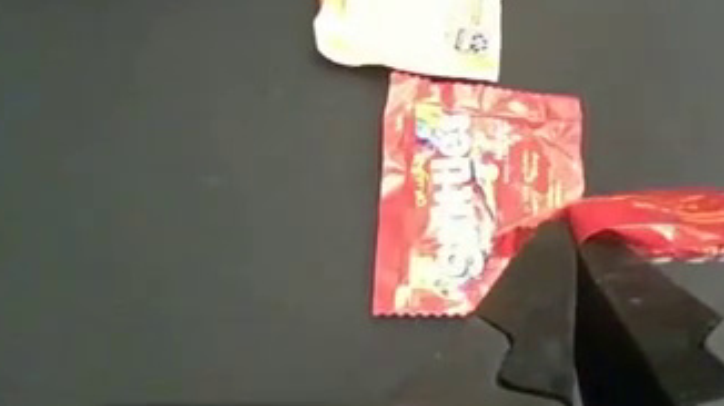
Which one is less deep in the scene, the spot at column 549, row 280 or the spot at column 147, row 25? The spot at column 549, row 280.
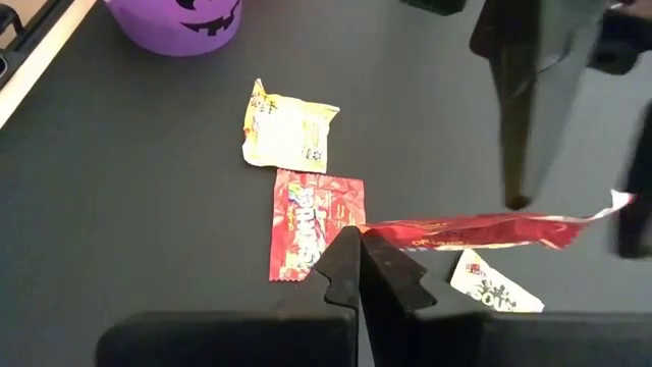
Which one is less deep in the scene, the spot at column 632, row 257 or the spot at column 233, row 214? The spot at column 632, row 257.
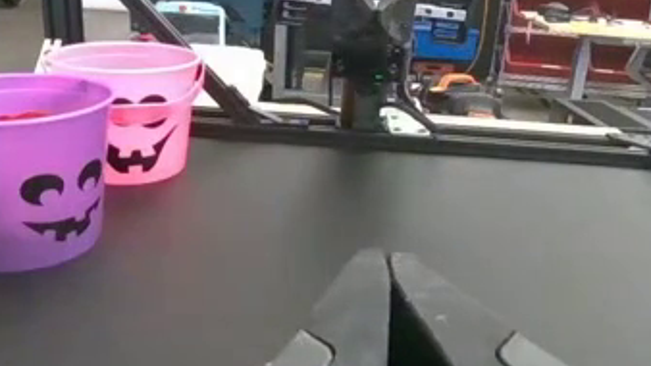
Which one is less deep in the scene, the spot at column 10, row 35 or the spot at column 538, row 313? The spot at column 538, row 313.
